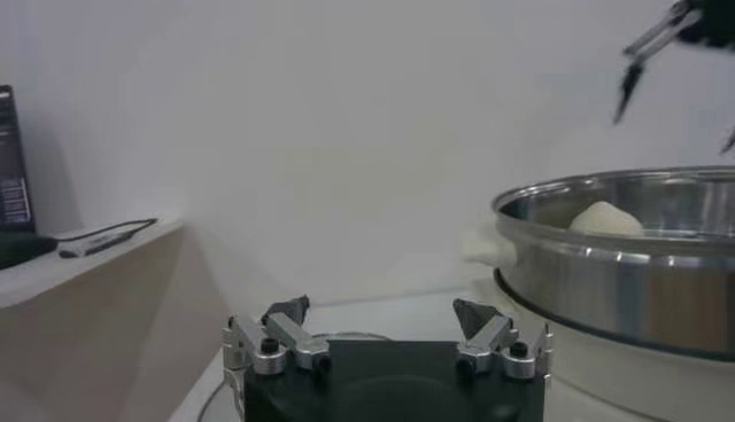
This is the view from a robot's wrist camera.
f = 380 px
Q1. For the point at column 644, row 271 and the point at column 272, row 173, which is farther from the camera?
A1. point at column 272, row 173

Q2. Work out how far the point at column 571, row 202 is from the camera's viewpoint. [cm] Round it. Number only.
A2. 44

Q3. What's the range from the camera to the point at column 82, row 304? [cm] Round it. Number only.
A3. 75

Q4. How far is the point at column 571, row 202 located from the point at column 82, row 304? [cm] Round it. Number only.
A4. 90

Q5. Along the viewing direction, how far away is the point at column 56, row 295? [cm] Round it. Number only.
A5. 75

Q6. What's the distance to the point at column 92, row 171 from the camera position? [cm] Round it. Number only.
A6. 69

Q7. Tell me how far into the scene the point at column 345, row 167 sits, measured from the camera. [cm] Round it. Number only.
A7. 67

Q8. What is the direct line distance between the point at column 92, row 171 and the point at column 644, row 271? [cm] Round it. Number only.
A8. 83

